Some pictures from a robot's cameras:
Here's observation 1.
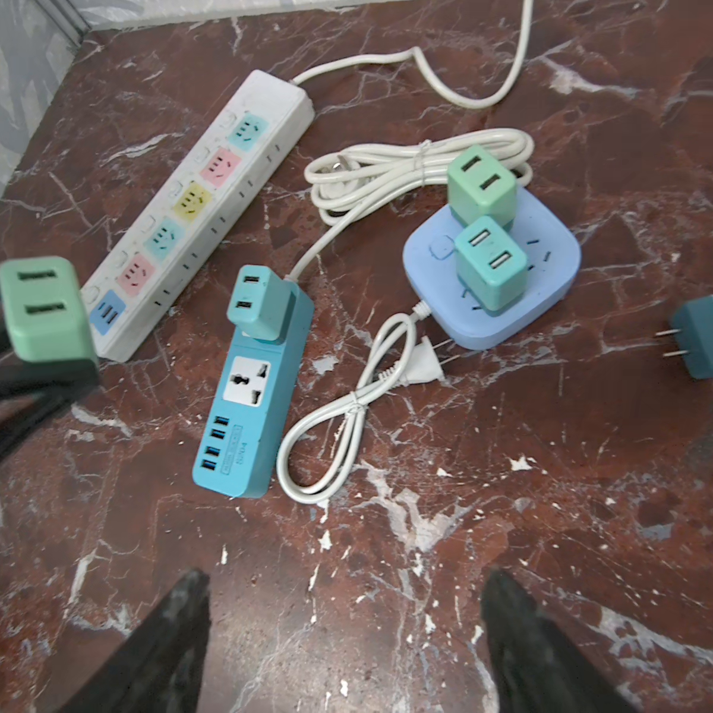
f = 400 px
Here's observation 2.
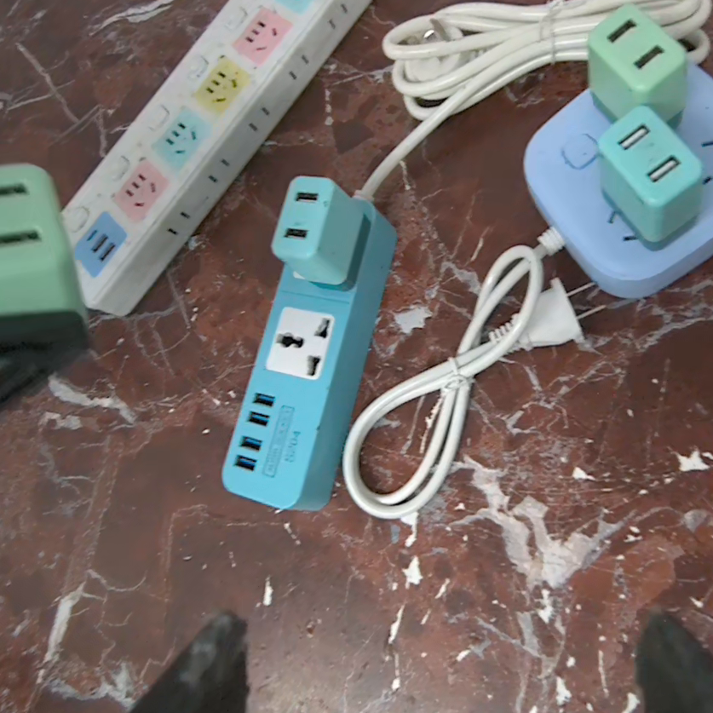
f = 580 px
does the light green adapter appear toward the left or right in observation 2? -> right
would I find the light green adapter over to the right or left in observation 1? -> right
